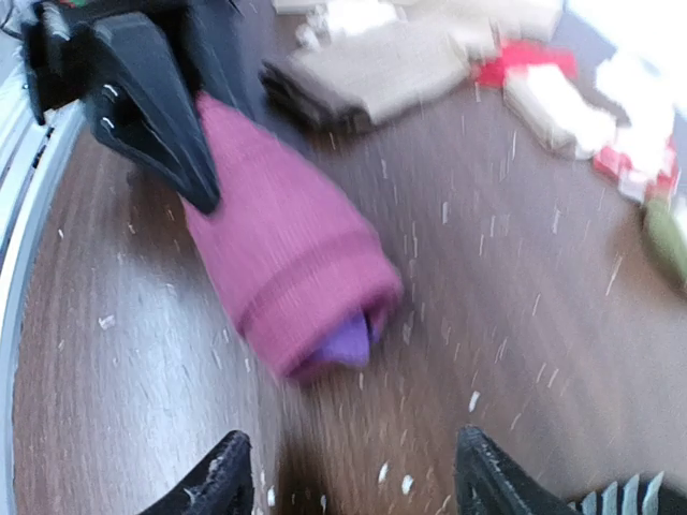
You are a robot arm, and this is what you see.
pixel (78, 382) observed depth (mm) = 116
pixel (474, 130) observed depth (mm) = 223
pixel (496, 142) observed depth (mm) = 219
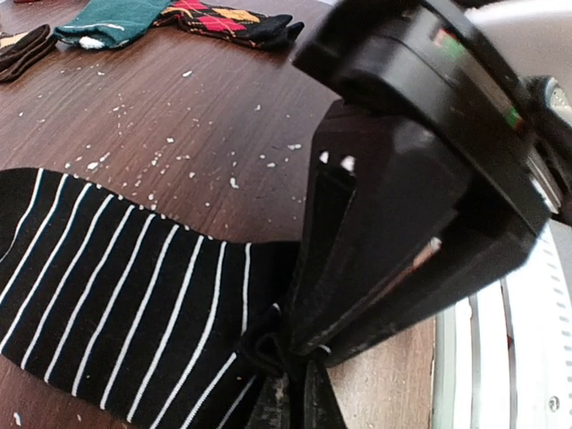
pixel (381, 280) observed depth (mm) = 70
pixel (81, 417) observed depth (mm) = 70
pixel (236, 407) observed depth (mm) = 86
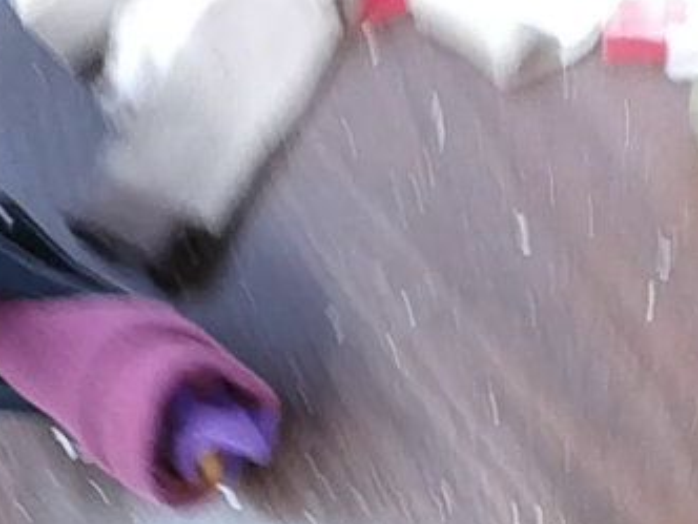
pixel (663, 341) observed depth (mm) = 195
pixel (219, 148) observed depth (mm) = 295
pixel (465, 230) observed depth (mm) = 239
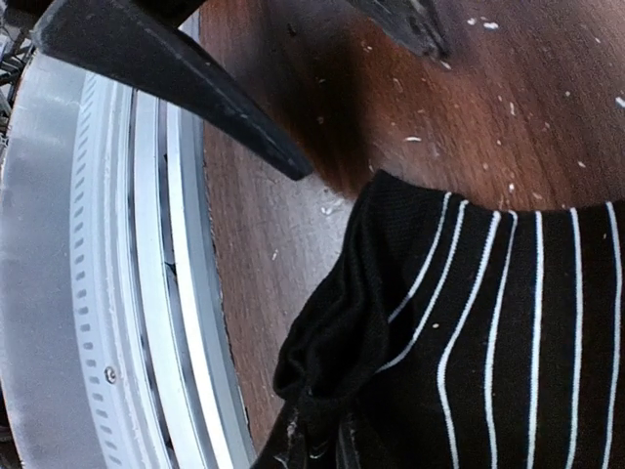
pixel (417, 302) observed depth (mm) = 86
pixel (297, 272) observed depth (mm) = 109
pixel (325, 43) observed depth (mm) = 115
